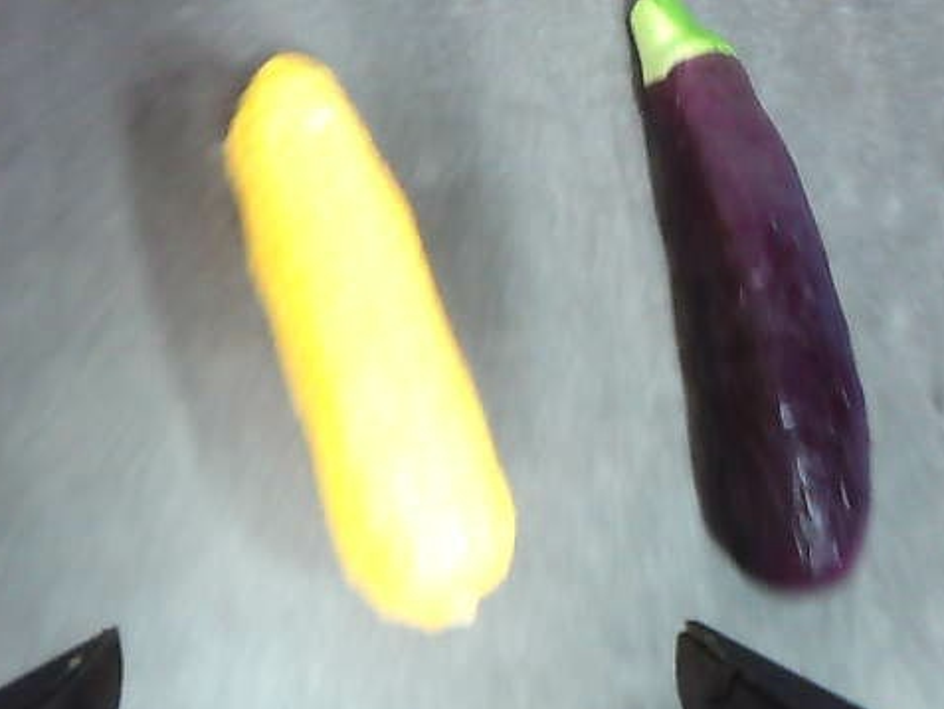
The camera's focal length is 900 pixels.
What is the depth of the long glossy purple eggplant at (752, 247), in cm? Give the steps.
True size ≈ 15.2 cm
Edge pixels: (723, 41), (800, 584)
Size in pixels = √((800 − 723)² + (584 − 41)²) = 548 px
Depth = focal length × true size / size in pixels = 900 × 15.2 / 548 = 25.0 cm
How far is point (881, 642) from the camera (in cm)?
28.9
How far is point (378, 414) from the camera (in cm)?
20.0
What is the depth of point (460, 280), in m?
0.247
